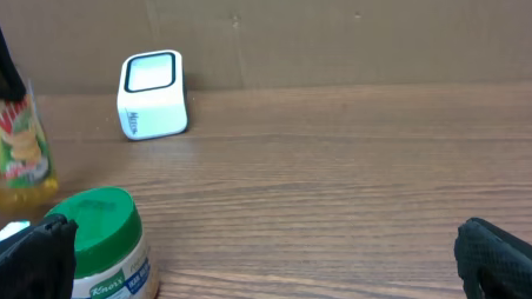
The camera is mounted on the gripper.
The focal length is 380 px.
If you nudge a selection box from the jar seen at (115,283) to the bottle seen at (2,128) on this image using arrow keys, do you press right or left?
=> left
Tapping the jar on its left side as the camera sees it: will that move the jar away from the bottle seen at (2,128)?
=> yes
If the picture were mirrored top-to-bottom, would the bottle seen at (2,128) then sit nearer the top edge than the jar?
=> no
